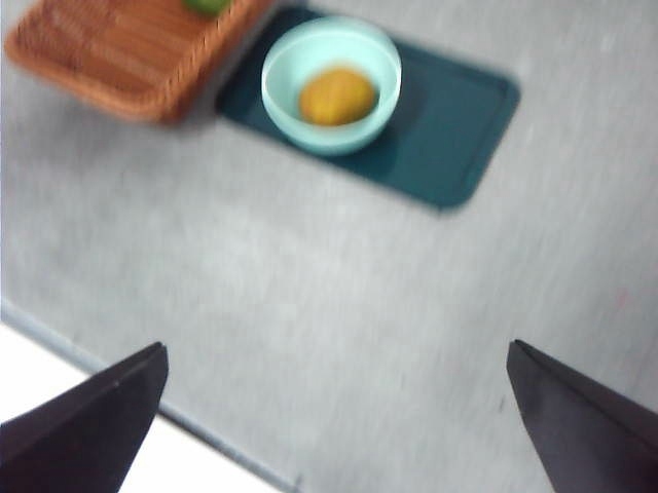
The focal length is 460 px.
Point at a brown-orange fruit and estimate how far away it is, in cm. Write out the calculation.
Position in the image: (336, 95)
Opposite edges: (299, 96), (375, 96)
Size in pixels = 375 - 299 = 76 px
True size ≈ 6.7 cm
Depth = focal length · true size / size in pixels = 460 · 6.7 / 76 = 40.6 cm
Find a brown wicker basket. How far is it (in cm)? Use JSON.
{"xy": [124, 46], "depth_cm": 48.9}
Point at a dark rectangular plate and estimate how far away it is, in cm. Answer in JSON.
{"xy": [463, 123], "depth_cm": 43.7}
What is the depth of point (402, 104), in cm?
45.0
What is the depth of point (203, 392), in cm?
37.1
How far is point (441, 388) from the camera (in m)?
0.360
